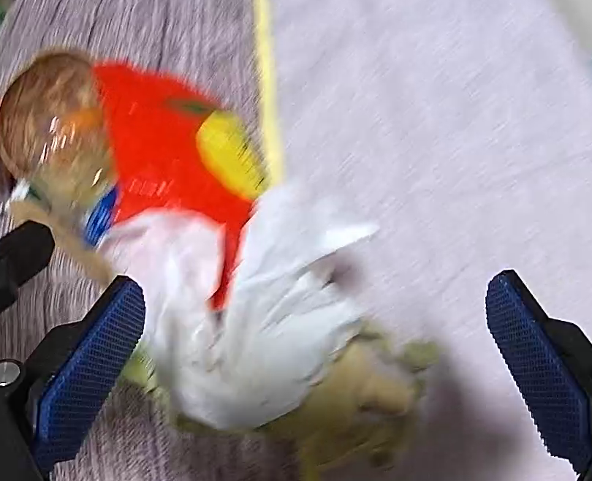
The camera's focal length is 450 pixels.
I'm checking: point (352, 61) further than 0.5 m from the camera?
No.
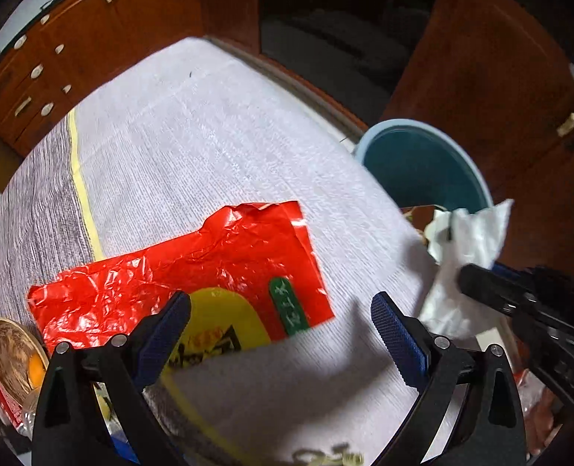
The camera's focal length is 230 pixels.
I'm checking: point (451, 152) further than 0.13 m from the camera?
Yes.
